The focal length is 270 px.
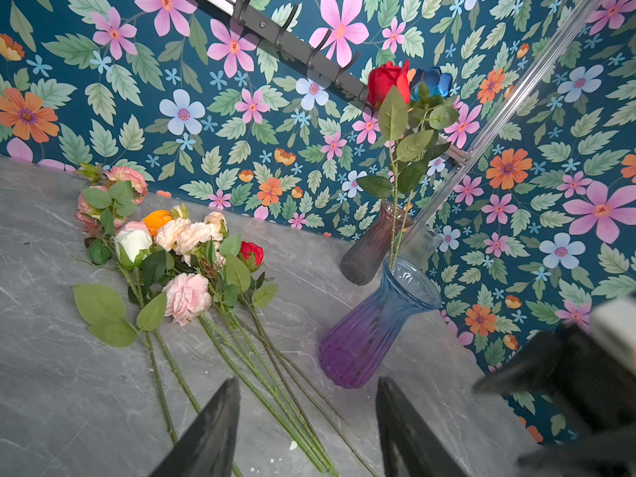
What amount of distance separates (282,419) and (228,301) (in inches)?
7.10

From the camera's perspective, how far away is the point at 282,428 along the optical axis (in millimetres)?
371

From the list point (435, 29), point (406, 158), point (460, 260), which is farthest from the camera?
point (460, 260)

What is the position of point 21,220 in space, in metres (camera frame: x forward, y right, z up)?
(0.402, -0.465, 0.027)

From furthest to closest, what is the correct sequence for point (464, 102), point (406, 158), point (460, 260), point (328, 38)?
point (460, 260) > point (464, 102) > point (328, 38) > point (406, 158)

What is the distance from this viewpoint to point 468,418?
22.68 inches

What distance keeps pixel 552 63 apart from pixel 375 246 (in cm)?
71.8

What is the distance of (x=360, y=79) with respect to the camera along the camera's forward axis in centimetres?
65.9

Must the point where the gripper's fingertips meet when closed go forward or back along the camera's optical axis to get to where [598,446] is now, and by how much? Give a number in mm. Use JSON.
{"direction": "forward", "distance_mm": 92}

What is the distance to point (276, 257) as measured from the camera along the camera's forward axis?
0.659m

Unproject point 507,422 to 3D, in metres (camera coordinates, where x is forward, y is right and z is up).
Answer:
(0.632, 0.443, -0.404)

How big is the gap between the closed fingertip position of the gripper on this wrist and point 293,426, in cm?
35.3

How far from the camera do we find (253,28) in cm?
49.5

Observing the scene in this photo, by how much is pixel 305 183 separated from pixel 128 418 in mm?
622

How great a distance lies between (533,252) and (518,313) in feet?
0.542

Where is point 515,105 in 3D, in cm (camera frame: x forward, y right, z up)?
(84.4, 61.0, 38.4)

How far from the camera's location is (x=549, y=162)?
0.758 m

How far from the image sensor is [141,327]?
356 mm

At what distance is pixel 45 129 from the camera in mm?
501

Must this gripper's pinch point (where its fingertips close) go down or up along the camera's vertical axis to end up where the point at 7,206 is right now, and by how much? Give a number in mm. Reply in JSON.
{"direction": "up", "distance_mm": 100}

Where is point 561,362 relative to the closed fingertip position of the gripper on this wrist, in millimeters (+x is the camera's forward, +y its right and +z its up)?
(142, 214, -48)

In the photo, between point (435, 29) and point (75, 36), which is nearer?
point (75, 36)

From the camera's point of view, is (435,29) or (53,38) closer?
(53,38)

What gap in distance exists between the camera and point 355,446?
405 millimetres

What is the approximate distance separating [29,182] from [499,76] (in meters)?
1.146

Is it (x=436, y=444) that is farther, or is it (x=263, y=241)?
(x=263, y=241)

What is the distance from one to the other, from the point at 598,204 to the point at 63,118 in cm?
119.0
